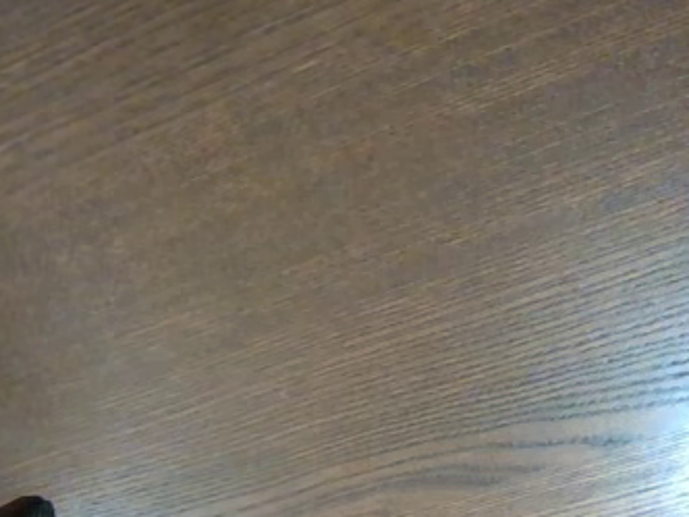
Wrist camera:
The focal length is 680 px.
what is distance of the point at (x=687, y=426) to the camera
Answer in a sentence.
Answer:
In camera coordinates, the point at (x=687, y=426) has a depth of 9.5 inches.
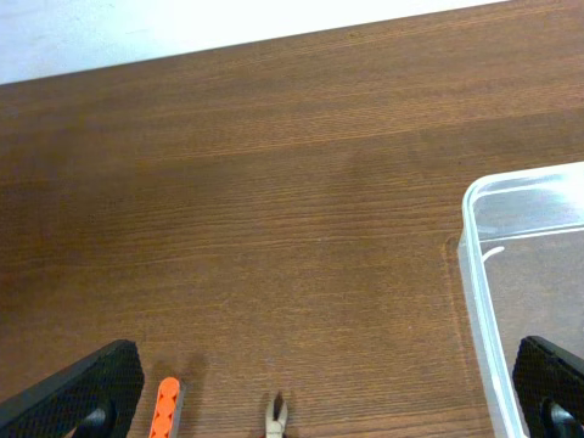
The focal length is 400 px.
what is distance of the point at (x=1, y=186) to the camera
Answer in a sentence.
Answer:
In camera coordinates, the point at (x=1, y=186) has a depth of 18.2 inches.
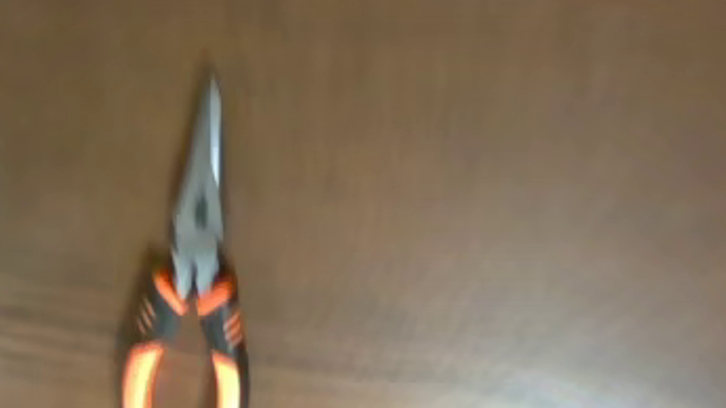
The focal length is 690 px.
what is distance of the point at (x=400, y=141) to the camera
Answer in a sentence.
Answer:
In camera coordinates, the point at (x=400, y=141) has a depth of 10.5 inches.
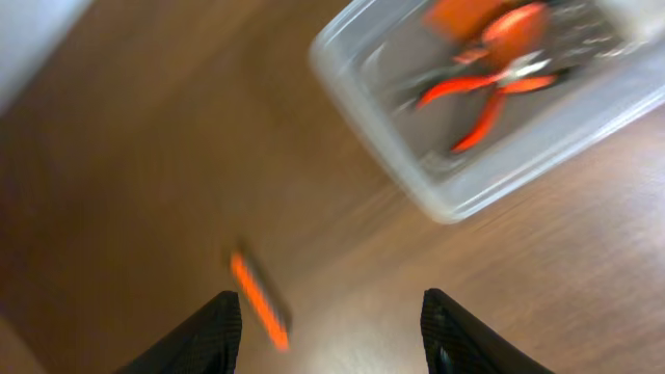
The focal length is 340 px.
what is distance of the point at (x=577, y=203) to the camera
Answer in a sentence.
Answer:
In camera coordinates, the point at (x=577, y=203) has a depth of 13.1 inches.
